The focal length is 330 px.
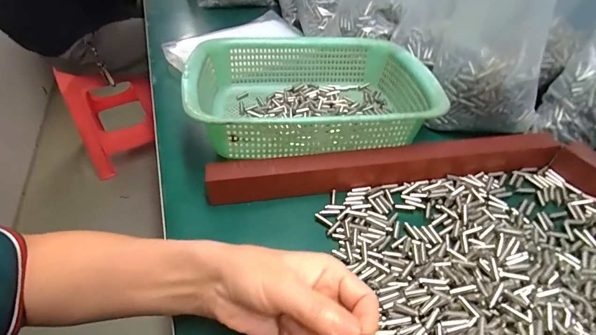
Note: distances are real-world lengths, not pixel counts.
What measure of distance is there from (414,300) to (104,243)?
25.8 cm

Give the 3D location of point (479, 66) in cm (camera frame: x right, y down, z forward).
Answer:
(21.7, -12.0, 39.8)

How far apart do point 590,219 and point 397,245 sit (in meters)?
0.20

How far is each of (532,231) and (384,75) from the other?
29.1cm

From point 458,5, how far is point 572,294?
33.4 centimetres

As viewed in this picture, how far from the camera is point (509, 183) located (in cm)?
38.1

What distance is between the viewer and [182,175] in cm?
39.7

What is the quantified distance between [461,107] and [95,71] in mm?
1158

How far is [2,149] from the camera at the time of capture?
1438 millimetres

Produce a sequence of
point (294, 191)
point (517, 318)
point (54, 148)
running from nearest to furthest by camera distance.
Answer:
point (517, 318), point (294, 191), point (54, 148)

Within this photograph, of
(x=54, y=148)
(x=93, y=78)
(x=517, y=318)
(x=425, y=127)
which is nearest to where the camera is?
(x=517, y=318)

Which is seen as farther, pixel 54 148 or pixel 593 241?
pixel 54 148

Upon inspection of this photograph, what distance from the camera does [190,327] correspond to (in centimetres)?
25.4

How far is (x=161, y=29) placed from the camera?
694mm

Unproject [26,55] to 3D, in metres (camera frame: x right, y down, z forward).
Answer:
(-0.974, -0.401, 1.198)

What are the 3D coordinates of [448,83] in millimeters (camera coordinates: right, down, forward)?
(188, -105, 416)

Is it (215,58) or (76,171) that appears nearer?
(215,58)

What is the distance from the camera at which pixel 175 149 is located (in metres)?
0.44

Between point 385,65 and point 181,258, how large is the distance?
1.334ft

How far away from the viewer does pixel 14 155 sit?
1.47m

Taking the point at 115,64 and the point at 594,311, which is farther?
the point at 115,64

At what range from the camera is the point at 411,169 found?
0.38 m

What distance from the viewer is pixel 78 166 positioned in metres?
1.55
